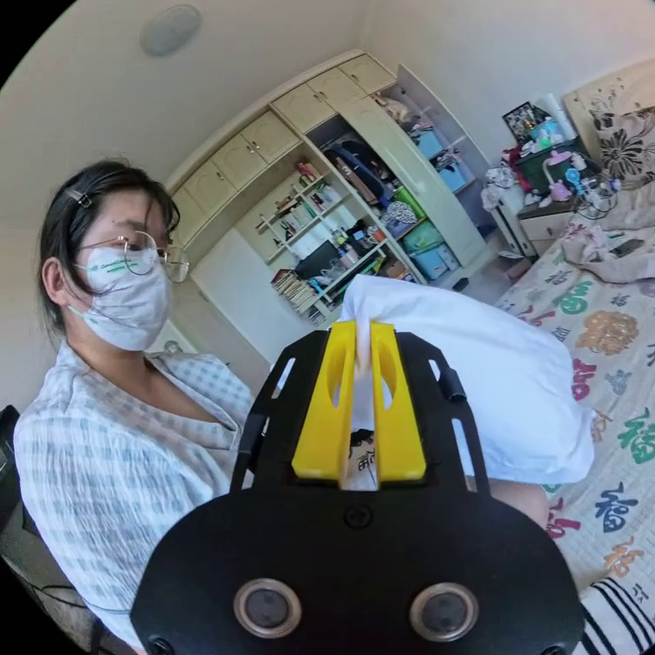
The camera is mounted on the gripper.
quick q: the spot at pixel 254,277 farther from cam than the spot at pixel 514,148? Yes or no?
yes
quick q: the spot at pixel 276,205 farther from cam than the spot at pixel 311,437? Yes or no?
yes
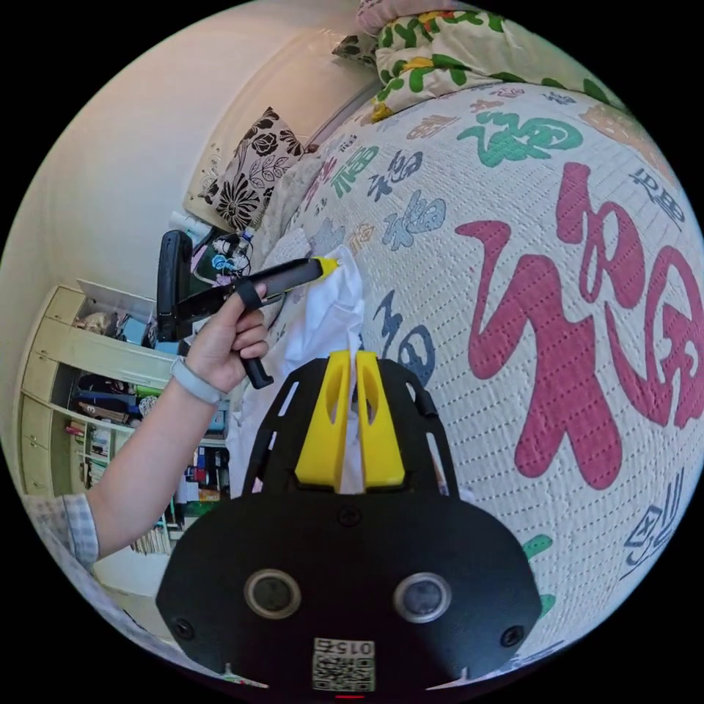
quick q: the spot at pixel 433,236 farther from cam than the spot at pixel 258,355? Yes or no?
no
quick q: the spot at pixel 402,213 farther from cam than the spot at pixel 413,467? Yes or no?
yes
